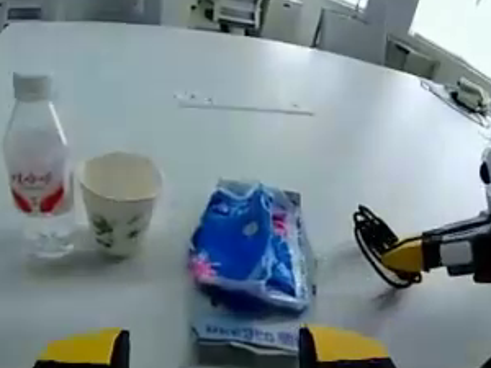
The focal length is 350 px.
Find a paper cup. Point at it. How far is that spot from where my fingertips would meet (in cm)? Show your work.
Where the fingertips would meet: at (207, 314), depth: about 12.4 cm
Paper cup: at (118, 182), depth: about 29.8 cm
Forward = object depth - fingertip depth = 29.8 - 12.4 = 17.4 cm
Right of the fingertips: about -8.2 cm
Down from the fingertips: about -4.9 cm
Total distance = sqrt(forward^2 + right^2 + down^2) = sqrt(17.4^2 + (-8.2)^2 + (-4.9)^2) = 19.8 cm
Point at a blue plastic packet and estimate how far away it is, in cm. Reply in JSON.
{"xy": [249, 247], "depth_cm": 31.9}
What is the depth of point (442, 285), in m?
0.36
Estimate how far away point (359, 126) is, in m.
0.71
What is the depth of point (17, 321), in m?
0.23
